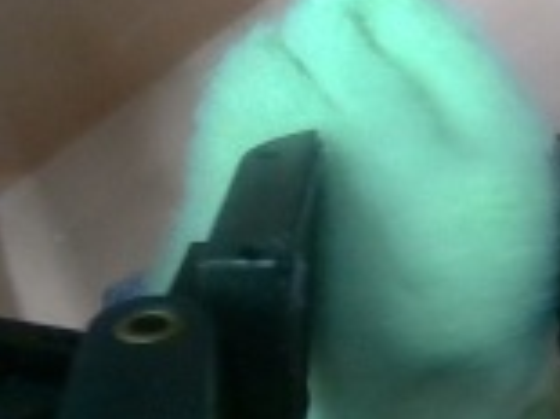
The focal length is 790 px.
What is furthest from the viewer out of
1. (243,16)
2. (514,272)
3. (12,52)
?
(243,16)

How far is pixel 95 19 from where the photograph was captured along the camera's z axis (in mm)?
195

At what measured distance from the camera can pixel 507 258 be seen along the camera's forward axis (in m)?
0.085

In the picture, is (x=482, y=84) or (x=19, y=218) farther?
(x=19, y=218)

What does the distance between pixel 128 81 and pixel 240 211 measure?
5.77 inches

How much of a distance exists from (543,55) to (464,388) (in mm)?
116

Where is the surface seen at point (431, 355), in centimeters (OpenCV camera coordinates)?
(1.7, 1.6, 8.6)

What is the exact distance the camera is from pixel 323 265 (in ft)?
0.291

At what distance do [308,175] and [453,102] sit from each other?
19 mm

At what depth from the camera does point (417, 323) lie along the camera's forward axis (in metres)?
0.086

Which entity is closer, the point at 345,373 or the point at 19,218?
the point at 345,373

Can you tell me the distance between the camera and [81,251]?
0.219m

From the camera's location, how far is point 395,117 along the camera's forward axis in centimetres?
8.9

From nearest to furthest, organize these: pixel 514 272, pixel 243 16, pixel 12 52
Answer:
1. pixel 514 272
2. pixel 12 52
3. pixel 243 16

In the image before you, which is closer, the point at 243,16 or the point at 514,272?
the point at 514,272

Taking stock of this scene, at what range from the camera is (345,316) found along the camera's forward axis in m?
0.087

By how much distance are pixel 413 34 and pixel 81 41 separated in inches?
5.03

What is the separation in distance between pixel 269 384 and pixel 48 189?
169 mm

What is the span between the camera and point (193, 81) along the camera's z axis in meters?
0.216

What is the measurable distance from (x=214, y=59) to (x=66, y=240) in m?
0.064

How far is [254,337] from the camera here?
7.3 cm

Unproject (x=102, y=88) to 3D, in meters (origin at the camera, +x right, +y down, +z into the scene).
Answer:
(-0.047, -0.033, 0.215)

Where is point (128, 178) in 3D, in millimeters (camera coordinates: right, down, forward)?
(-41, -9, 218)
